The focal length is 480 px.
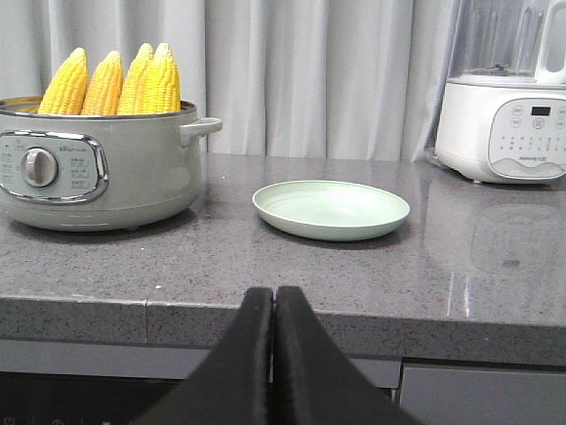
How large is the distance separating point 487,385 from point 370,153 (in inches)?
25.33

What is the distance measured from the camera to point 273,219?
56.4 cm

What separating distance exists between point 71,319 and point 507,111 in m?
0.70

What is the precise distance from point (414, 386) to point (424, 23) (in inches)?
28.92

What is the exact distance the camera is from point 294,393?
75mm

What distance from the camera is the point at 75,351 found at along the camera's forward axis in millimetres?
439

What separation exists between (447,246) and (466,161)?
0.33 metres

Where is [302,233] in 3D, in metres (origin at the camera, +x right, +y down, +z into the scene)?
(0.022, 0.023, 0.547)

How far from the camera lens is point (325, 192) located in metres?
0.70

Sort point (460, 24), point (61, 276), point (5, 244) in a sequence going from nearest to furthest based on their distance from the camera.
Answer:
point (61, 276), point (5, 244), point (460, 24)

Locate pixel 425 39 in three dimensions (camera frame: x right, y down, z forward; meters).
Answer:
(0.279, -0.338, 0.946)

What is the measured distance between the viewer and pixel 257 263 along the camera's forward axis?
19.57 inches

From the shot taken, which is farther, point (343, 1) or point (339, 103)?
point (339, 103)

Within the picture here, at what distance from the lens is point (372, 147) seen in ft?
3.34

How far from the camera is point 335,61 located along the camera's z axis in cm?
96.6

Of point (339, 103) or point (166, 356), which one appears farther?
point (339, 103)

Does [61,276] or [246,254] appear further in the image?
[246,254]

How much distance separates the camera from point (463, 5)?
89.2 cm

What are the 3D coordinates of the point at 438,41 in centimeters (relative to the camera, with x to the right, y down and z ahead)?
(30.0, -33.0, 93.5)

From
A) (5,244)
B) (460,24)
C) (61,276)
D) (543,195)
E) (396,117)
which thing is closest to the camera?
(61,276)

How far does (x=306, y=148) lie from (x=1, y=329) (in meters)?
0.71

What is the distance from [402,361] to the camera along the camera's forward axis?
44.4 cm
